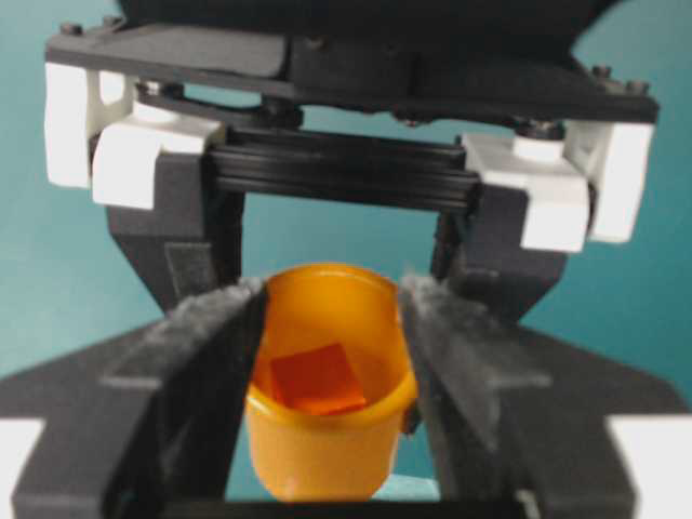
Is the camera more than 10 centimetres away from the point at (173, 163)? Yep
Quick sanity check: the tiny orange cube-shaped block at (316, 378) more than 7 centimetres out from the camera? Yep
Give the depth of the point at (623, 41) relative to the camera. In cm, please. 47.2 centimetres
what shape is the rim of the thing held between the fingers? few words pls round, roughly circular
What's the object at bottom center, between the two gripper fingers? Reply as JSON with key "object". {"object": "orange cup"}
Could you estimate how far the point at (281, 375) is from the camera? In cm, please. 15.9 centimetres
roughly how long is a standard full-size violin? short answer about 60 cm
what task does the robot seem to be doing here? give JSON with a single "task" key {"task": "gripping a cup with a small block inside, possibly to move or pour it"}
